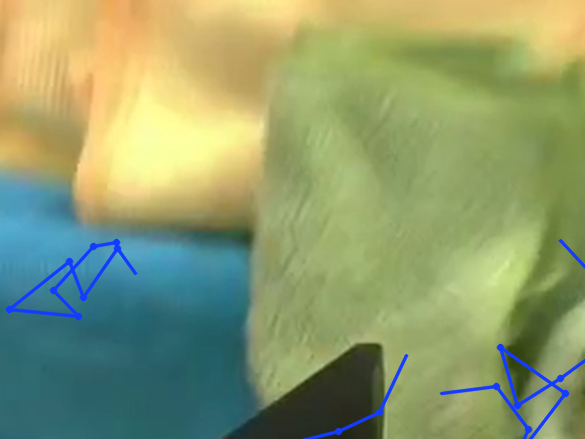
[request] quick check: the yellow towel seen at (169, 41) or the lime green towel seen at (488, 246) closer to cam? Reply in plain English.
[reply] It's the lime green towel.
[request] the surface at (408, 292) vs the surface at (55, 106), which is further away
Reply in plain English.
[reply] I'd go with the surface at (55, 106).
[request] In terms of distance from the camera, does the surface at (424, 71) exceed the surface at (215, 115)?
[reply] no
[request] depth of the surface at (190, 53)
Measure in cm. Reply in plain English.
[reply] 20.0 cm or so.
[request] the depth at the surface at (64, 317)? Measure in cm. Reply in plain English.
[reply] The depth is 19.8 cm.
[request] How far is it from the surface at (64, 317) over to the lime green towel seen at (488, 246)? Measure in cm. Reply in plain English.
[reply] My estimate is 11.0 cm.
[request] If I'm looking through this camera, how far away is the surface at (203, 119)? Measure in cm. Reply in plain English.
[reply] I'd say 19.7 cm.
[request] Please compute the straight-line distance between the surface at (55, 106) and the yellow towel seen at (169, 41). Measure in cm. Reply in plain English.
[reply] That's roughly 4.1 cm.
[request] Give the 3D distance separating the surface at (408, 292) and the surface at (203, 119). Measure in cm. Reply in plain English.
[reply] I get 7.6 cm.
